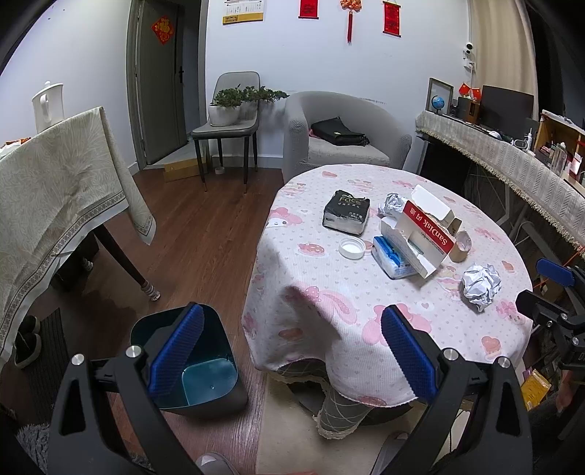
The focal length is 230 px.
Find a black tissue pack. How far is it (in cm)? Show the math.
Pixel: (346, 212)
Edges: (325, 206), (367, 219)
Apparent span = sqrt((367 - 325)^2 + (219 - 206)^2) = 44 px
Real span: about 5.8 cm
Distance = focal length * real span / apparent span = 230 * 5.8 / 44 = 30.3 cm
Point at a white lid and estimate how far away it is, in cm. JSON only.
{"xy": [352, 247], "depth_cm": 25.7}
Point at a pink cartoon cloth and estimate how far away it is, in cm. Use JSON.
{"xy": [329, 303], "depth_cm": 19.9}
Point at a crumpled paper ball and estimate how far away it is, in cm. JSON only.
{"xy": [481, 285], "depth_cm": 17.7}
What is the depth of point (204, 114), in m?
1.549
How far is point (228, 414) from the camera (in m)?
0.480
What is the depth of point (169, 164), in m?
1.659
